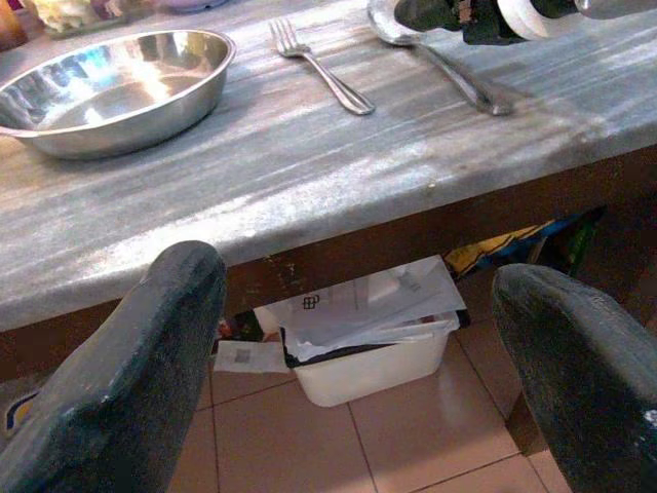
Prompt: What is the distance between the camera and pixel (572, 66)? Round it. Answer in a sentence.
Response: The distance from the camera to pixel (572, 66) is 28 cm.

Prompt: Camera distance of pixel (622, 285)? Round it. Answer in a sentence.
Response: The z-distance from the camera to pixel (622, 285) is 43 cm.

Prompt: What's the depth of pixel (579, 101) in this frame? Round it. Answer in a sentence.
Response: Pixel (579, 101) has a depth from the camera of 25 cm.

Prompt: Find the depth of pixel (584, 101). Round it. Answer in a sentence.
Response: Along the camera's viewing axis, pixel (584, 101) is 25 cm out.

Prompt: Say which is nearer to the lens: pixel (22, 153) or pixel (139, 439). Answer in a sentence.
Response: Weighing pixel (22, 153) against pixel (139, 439) for camera distance, the nearer is pixel (139, 439).

